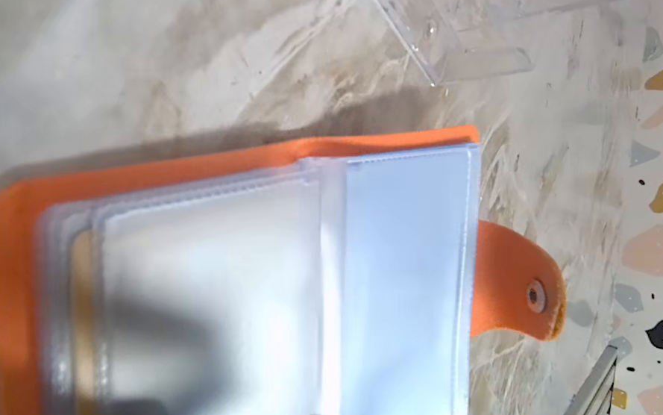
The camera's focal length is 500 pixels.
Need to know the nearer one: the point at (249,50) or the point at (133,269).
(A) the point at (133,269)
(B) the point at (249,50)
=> A
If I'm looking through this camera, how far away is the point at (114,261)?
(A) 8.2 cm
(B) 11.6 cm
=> A
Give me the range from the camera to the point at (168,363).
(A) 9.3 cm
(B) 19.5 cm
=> A
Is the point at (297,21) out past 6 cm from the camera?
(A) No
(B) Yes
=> B
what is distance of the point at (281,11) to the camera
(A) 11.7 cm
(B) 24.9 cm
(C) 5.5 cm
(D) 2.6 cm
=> A
